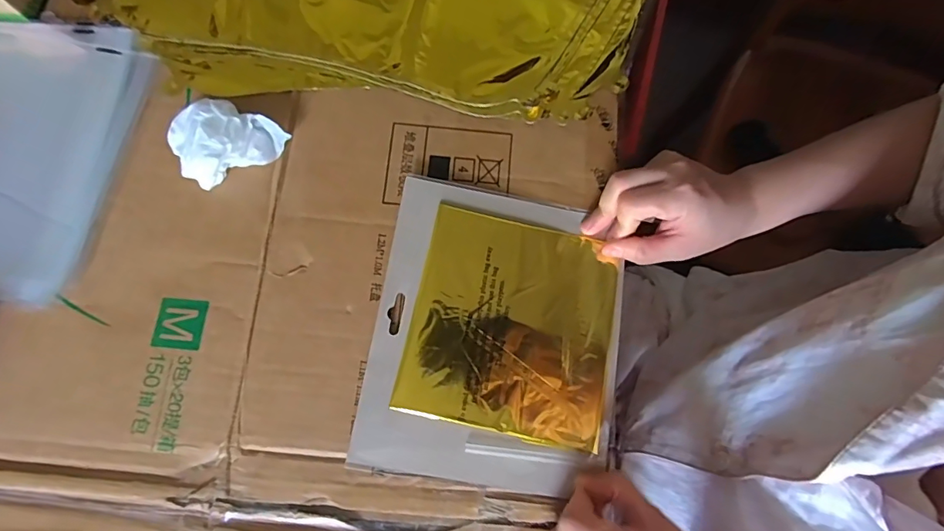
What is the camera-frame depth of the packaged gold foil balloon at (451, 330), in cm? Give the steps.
Edge pixels: (530, 200), (470, 483)
Physical size parallel to the image plane ~ 19.6 cm
Size in pixels = sqrt((530 - 470)**2 + (483 - 200)**2) = 289 px
Focal length ~ 480 px
Depth = focal length * physical size / size in pixels = 480 * 19.6 / 289 = 32.6 cm
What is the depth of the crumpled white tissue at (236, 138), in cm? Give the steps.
Edge pixels: (181, 176), (283, 129)
Physical size parallel to the image plane ~ 7.9 cm
Size in pixels = sqrt((283 - 181)**2 + (176 - 129)**2) = 112 px
Depth = focal length * physical size / size in pixels = 480 * 7.9 / 112 = 33.9 cm
